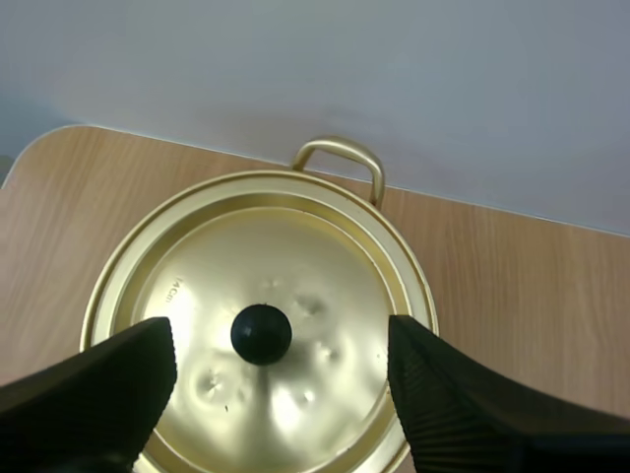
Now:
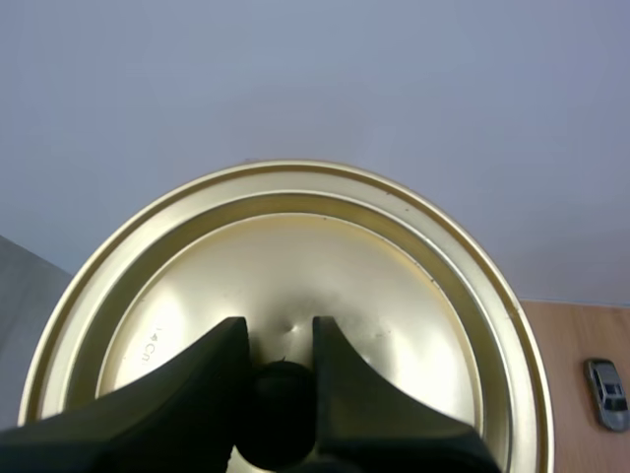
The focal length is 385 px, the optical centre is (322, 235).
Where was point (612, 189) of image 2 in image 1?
out of view
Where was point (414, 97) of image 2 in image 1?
out of view
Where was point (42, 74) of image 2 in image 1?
out of view
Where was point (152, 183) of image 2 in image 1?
out of view
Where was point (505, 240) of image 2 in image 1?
out of view
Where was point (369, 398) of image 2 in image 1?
on the gripper
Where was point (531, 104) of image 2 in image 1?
out of view
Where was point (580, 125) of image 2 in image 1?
out of view
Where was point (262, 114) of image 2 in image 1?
out of view
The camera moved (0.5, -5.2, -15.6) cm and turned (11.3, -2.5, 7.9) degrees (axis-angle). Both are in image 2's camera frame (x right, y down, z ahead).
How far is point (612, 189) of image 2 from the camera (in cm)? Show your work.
In image 1: out of view, so can't triangulate
Estimated depth: about 25.0 cm
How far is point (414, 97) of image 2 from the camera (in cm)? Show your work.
In image 1: out of view, so can't triangulate
Estimated depth: about 19.8 cm
